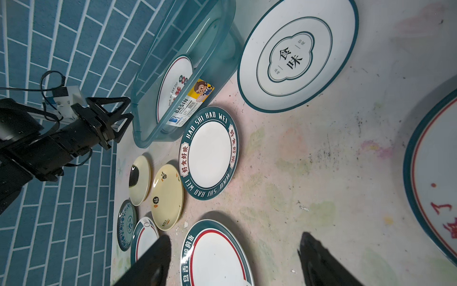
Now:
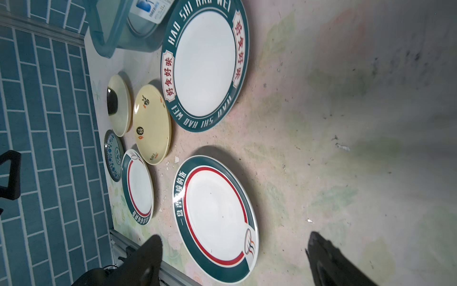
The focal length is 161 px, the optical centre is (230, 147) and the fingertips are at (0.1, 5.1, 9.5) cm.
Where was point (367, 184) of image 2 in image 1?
[324, 235]
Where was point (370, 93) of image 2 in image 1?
[311, 173]
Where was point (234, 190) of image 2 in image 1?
[234, 249]
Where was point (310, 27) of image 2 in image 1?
[273, 135]
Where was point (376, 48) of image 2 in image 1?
[308, 148]
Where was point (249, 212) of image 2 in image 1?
[246, 269]
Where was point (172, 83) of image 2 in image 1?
[187, 163]
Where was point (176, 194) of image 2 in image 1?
[184, 258]
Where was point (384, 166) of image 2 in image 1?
[330, 220]
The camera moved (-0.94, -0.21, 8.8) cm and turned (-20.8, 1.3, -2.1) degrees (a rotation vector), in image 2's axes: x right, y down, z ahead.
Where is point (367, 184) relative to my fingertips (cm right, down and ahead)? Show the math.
In image 1: (324, 235)
Lens distortion: small
Without the rotation = (324, 235) rotated by (20.8, -1.3, 2.1) degrees = (307, 171)
Parallax in x = 307 − 367 = -60 px
Pixels from centre = 307 − 230 = 77 px
Depth = (focal length × move right − pixels from centre × move ahead) / parallax = (161 × (-0.94) − 77 × 8.8) / (-60) = (-151.34 − 677.6) / (-60) = -828.94 / (-60) = 13.8 cm
Right of the camera ≈ 11.8 cm
Down from the camera ≈ 2.9 cm
From the fingertips = (right, down, depth) − fingertips = (11.8, 2.9, 13.8) − (0.1, 5.1, 9.5) = (11.7, -2.2, 4.3) cm
Between the fingers? no
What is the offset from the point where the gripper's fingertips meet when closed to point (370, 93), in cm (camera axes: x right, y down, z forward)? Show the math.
In image 1: (311, 173)
Lens distortion: small
Without the rotation = (311, 173) rotated by (20.8, -1.3, 2.1) degrees = (307, 117)
Parallax in x = 307 − 370 = -63 px
Pixels from centre = 307 − 230 = 77 px
Depth = (focal length × move right − pixels from centre × move ahead) / parallax = (161 × (-0.94) − 77 × 8.8) / (-63) = (-151.34 − 677.6) / (-63) = -828.94 / (-63) = 13.2 cm
Right of the camera ≈ 11.6 cm
Down from the camera ≈ -4.2 cm
From the fingertips = (right, down, depth) − fingertips = (11.6, -4.2, 13.2) − (0.1, 5.1, 9.5) = (11.5, -9.3, 3.7) cm
Between the fingers? no
